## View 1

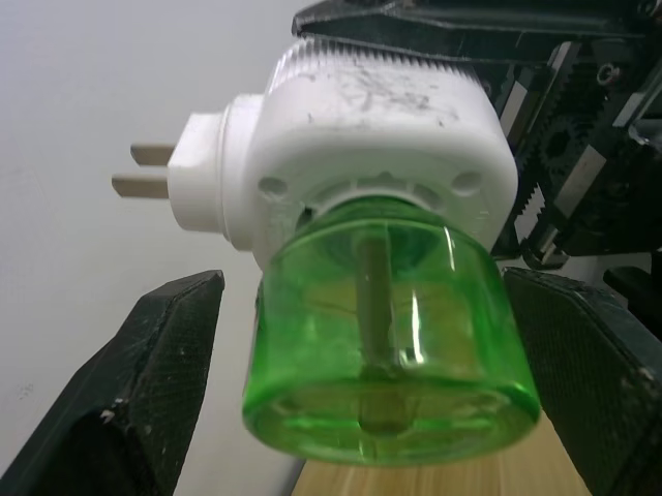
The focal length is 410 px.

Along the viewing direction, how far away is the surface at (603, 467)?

It's roughly 65 mm from the lens.

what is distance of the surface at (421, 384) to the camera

The camera is 66 mm from the surface at (421, 384).

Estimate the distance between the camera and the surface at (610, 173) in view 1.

The surface at (610, 173) in view 1 sits about 95 mm away.

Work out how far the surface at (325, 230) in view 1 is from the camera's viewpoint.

It's about 72 mm away.

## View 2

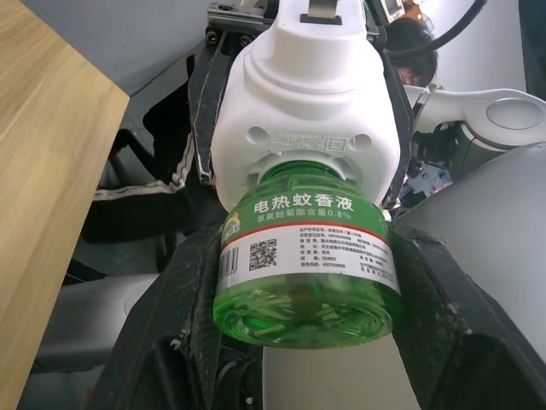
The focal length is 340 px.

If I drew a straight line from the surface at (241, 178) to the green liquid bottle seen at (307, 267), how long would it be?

Straight line: 44 mm.

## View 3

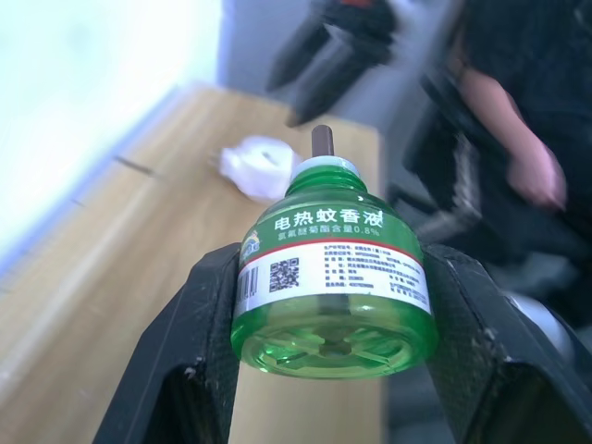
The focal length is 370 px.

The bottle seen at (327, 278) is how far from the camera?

Its depth is about 64 mm.

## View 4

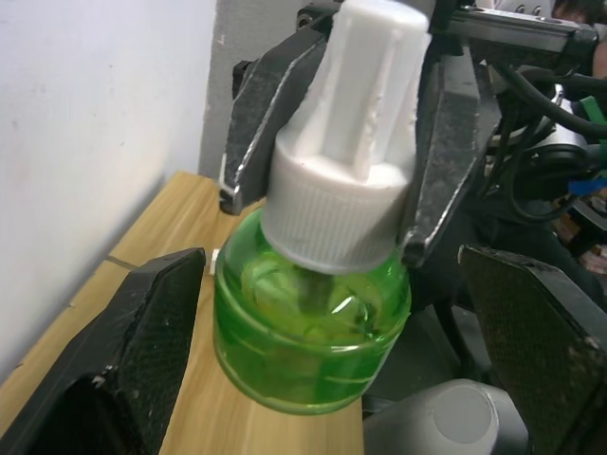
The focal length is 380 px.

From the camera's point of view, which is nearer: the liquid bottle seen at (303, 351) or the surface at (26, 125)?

Should be the liquid bottle seen at (303, 351).

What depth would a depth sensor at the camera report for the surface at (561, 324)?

64 mm.

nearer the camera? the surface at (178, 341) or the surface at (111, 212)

the surface at (178, 341)

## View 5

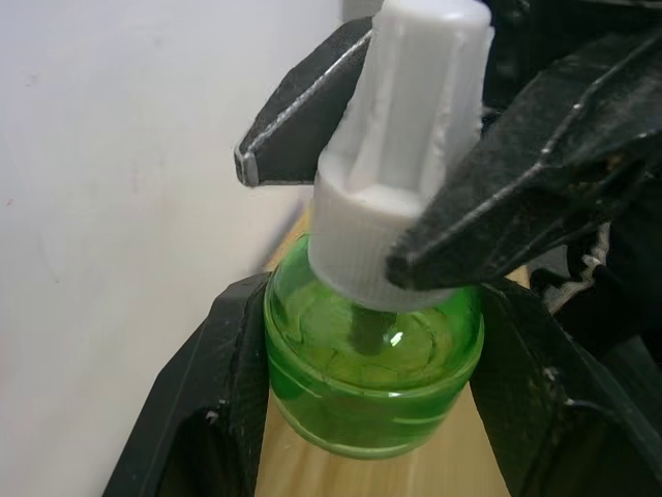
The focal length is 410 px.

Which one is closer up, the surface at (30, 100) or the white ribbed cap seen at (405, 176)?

The closer one is the white ribbed cap seen at (405, 176).

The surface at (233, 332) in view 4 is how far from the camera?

Maybe 88 mm.

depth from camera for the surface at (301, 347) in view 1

It's 67 mm away.

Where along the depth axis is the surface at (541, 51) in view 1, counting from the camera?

84 mm, roughly.

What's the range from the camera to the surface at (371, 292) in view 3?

Around 63 mm.

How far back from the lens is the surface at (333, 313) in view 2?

Close to 72 mm.

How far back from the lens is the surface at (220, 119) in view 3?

Roughly 489 mm.

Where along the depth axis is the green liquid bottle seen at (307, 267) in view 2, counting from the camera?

Roughly 62 mm.

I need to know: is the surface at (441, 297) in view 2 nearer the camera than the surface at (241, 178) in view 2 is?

Yes

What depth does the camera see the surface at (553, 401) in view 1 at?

It's about 77 mm away.

